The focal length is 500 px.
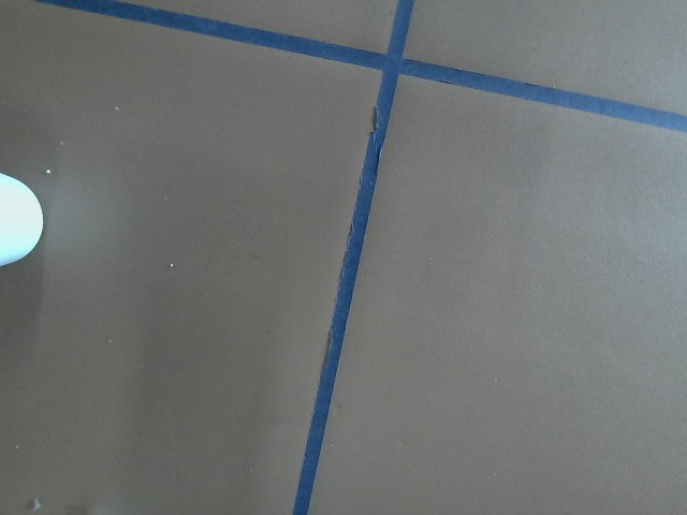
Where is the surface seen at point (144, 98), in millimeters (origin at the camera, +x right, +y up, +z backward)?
(-129, 102, -321)

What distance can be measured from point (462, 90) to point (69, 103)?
0.254 metres

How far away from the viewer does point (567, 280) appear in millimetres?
327

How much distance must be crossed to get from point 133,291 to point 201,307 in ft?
0.150

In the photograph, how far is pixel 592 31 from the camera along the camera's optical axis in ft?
1.042

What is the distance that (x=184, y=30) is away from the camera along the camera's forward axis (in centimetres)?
31.8

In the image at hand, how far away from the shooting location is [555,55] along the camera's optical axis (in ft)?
1.044

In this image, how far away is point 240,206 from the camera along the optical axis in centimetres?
32.5

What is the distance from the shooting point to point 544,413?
33.2 centimetres

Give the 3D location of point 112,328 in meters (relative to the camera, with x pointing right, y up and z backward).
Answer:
(-0.154, -0.048, -0.329)

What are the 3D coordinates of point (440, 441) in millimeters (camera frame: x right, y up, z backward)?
(64, -125, -333)

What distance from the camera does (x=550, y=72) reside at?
0.319 meters

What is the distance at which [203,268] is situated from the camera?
327 mm

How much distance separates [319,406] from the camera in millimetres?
332

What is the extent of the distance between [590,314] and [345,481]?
198 millimetres

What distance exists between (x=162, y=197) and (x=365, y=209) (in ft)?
0.436

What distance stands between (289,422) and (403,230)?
149 millimetres

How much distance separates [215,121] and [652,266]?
0.988 ft
